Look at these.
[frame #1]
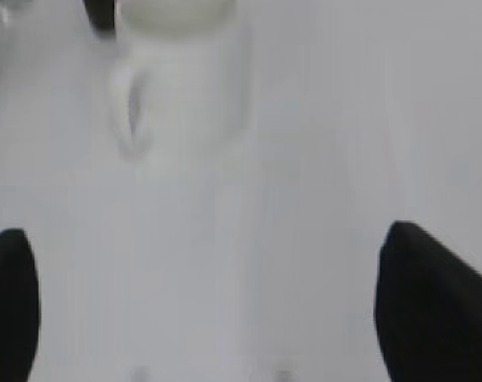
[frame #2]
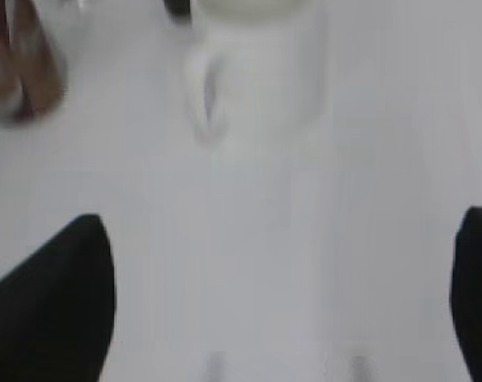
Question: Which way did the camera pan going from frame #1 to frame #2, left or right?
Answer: left

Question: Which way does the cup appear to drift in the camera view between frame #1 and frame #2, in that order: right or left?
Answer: right

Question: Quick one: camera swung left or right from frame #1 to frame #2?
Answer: left

